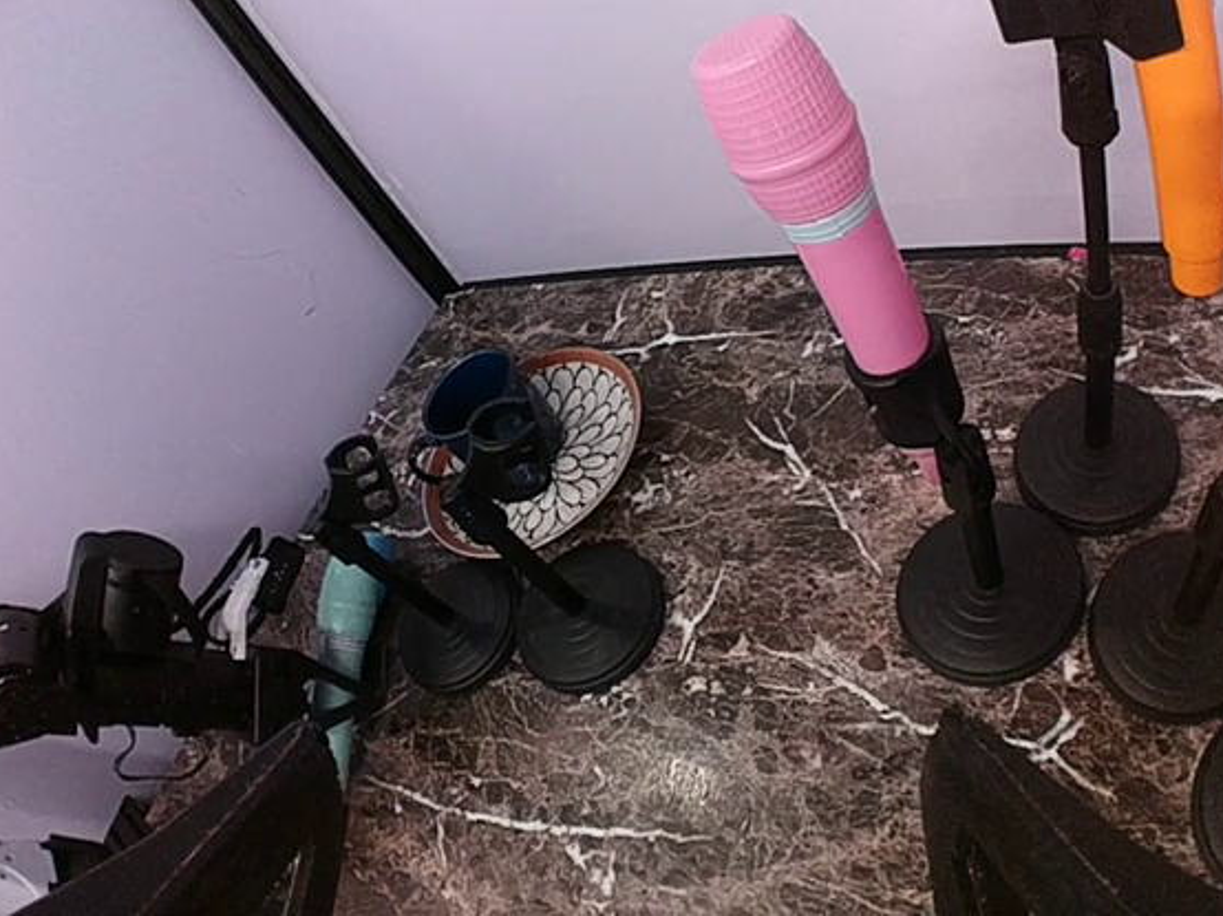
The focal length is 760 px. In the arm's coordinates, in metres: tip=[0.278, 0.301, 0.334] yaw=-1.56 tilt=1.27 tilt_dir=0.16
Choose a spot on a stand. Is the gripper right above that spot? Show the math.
Stand: at (1096, 451)
Spot straight below the gripper: (908, 905)
Offset right in the image ≈ 0.164 m
Offset up in the image ≈ 0.222 m
Image right, in the arm's axes = (cos(yaw), sin(yaw)) = (cos(-1.56), sin(-1.56)) = (0.011, -1.000)
Image up, in the arm's axes = (-sin(yaw), cos(yaw)) = (1.000, 0.011)
Move = offset right × image right + offset up × image up = 0.164 × (0.011, -1.000) + 0.222 × (1.000, 0.011) = (0.224, -0.162) m
New position = tip + move = (0.278, 0.301) + (0.224, -0.162) = (0.502, 0.139) m
Distance to move = √(0.224² + (-0.162)²) = 0.276 m
Lined up (within 0.02 m)? 0.276 ≥ 0.02, so no
